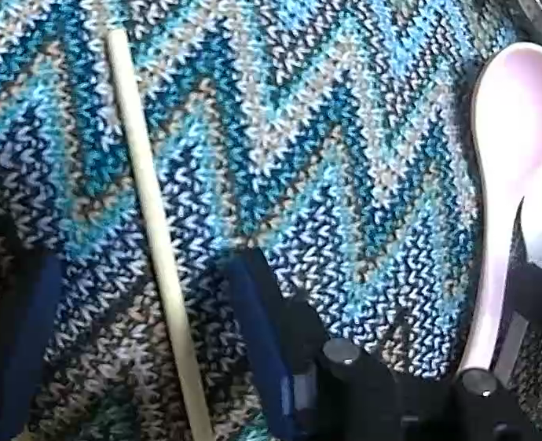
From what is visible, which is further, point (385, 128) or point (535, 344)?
point (535, 344)

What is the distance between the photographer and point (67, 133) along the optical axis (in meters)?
0.114

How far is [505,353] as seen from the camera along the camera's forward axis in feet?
0.594

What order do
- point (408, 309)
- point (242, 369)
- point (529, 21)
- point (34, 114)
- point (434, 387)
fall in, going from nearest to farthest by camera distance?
point (434, 387) → point (34, 114) → point (242, 369) → point (408, 309) → point (529, 21)

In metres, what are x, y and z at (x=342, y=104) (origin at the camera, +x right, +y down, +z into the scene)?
(0.023, -0.035, 0.148)

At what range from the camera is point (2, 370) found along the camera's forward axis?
72 mm

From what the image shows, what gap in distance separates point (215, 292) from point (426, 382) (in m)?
0.065

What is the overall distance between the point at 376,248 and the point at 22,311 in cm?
10.7

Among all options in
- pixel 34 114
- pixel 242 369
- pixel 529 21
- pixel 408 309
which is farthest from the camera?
pixel 529 21

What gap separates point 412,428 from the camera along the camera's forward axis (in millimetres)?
81

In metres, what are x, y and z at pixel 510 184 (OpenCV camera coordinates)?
(0.094, -0.009, 0.172)

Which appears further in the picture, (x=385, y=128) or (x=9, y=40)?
(x=385, y=128)

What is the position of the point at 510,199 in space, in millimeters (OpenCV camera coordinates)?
(95, -4, 173)

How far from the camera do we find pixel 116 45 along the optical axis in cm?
11.8

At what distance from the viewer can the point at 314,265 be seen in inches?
5.69

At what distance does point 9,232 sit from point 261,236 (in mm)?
69

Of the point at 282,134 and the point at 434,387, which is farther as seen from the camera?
the point at 282,134

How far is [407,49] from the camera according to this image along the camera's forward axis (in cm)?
16.1

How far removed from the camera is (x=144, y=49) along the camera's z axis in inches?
4.82

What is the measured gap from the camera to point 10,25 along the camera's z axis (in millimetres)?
105

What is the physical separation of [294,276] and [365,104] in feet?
0.192

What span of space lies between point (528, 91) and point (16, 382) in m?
0.187

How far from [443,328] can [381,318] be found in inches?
1.22
